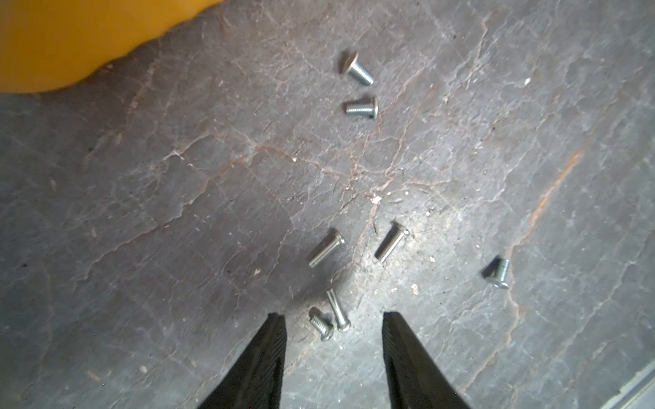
Question: Is the short screw at pixel (x=496, y=278) left or right of the robot hand?
Answer: Looks like right.

Question: Which way and how far, on each of its three axes, should the hand travel to reach the flat-head screw at pixel (x=360, y=108)?
Answer: Roughly 1.5 centimetres to the right, 7.4 centimetres up and 5.7 centimetres forward.

Question: How much does the wrist need to advance for the fingertips to be even with the short screw at pixel (x=496, y=278)?
Answer: The short screw at pixel (x=496, y=278): 4.0 centimetres.

